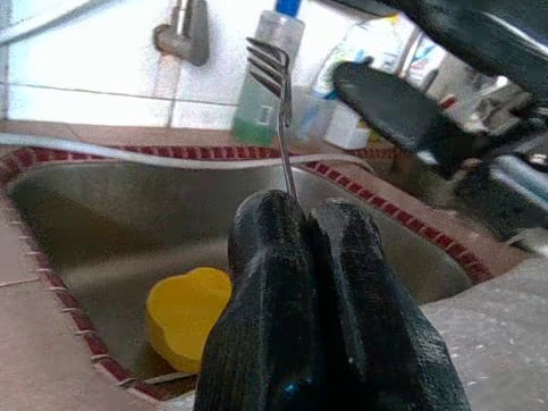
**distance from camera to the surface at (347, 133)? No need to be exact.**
~739 millimeters

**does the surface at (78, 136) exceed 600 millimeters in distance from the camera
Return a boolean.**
False

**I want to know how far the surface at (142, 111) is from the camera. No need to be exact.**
~561 millimeters

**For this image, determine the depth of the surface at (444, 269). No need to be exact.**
~526 millimeters

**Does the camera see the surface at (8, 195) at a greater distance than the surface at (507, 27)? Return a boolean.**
True

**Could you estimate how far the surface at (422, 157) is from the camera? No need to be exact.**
~183 millimeters

